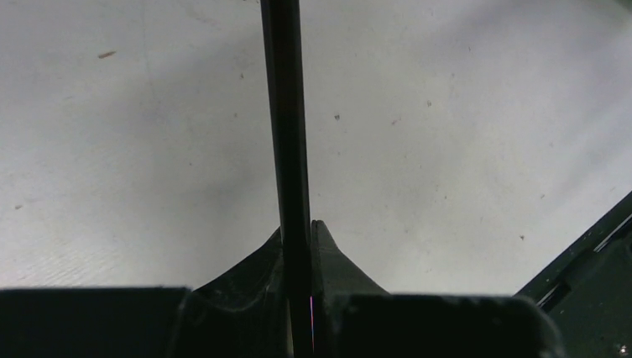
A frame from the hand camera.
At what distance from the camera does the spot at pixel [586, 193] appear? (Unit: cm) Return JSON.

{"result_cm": 37.5}

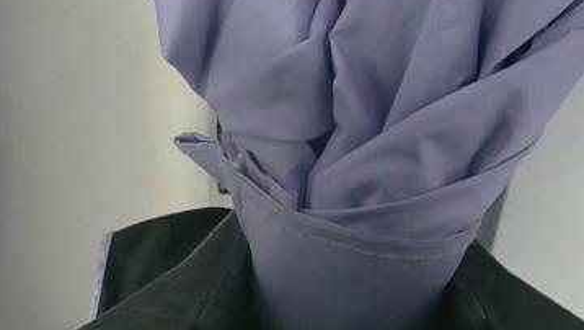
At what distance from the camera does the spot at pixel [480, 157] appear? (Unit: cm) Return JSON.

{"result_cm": 9.6}

